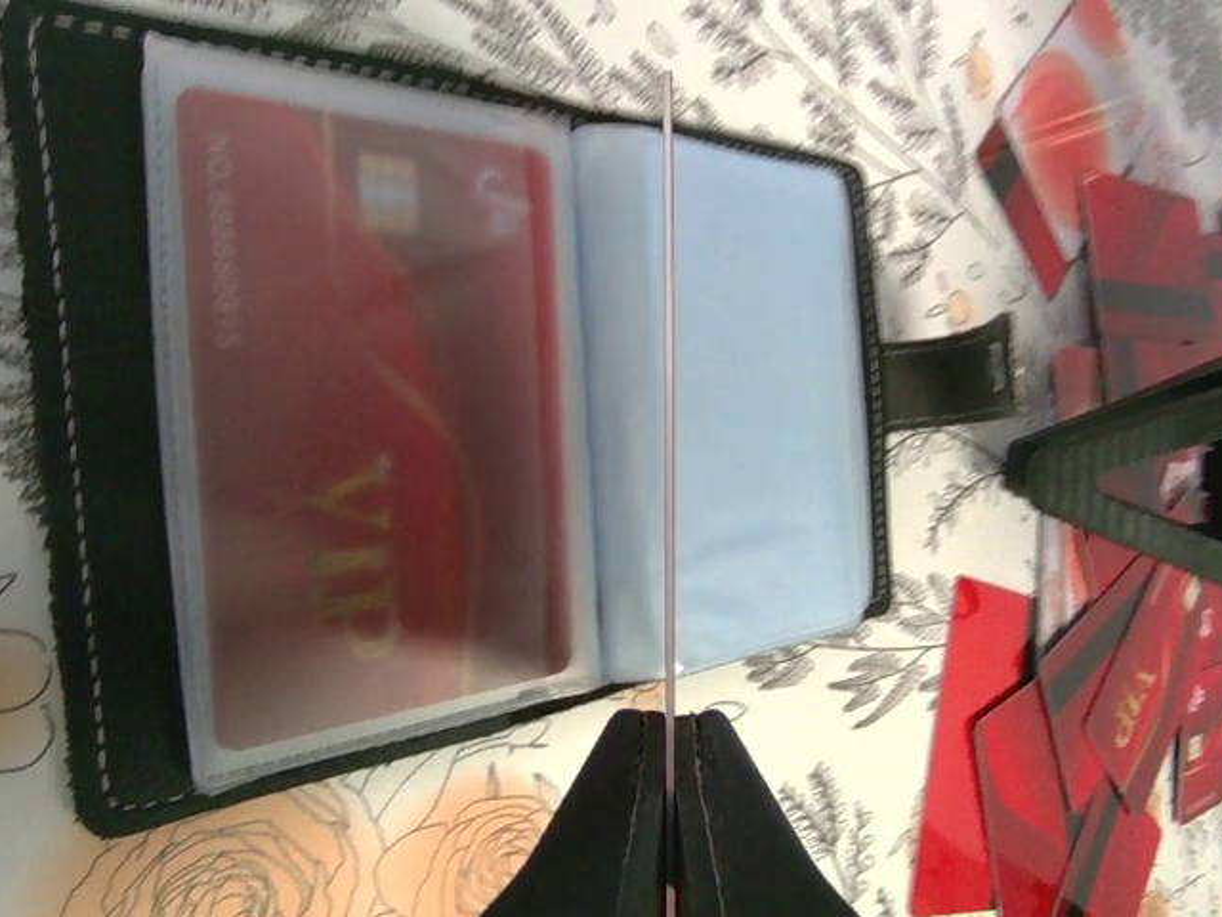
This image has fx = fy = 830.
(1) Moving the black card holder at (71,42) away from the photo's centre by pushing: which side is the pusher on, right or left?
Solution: Right
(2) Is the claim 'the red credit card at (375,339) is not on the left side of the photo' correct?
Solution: No
